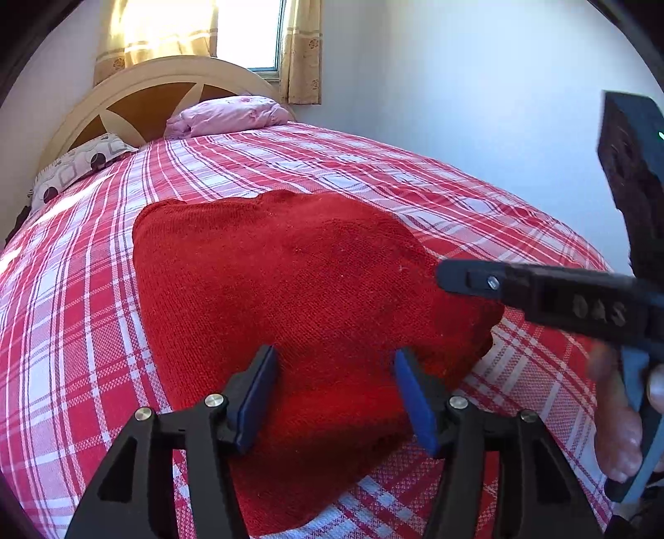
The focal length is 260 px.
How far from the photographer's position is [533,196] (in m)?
0.833

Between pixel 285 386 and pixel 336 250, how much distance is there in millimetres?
90

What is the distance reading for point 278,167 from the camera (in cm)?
49.7

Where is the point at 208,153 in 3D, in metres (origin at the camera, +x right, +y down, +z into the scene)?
(-0.392, -0.414, 0.652)

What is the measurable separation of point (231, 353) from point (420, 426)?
8.7cm

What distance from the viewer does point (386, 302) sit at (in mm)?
140

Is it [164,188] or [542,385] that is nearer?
[542,385]

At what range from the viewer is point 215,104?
954 millimetres

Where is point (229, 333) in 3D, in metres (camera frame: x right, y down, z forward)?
(-0.052, 0.023, 0.118)

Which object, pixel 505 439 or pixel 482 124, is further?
pixel 482 124

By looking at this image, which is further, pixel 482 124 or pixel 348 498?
pixel 482 124

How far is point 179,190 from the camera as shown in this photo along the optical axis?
40.5 centimetres

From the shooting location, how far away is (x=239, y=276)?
0.470ft

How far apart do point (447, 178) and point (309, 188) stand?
0.363 m

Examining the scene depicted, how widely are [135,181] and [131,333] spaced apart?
0.591m

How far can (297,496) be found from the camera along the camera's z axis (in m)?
0.083

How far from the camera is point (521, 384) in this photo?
13.7 cm
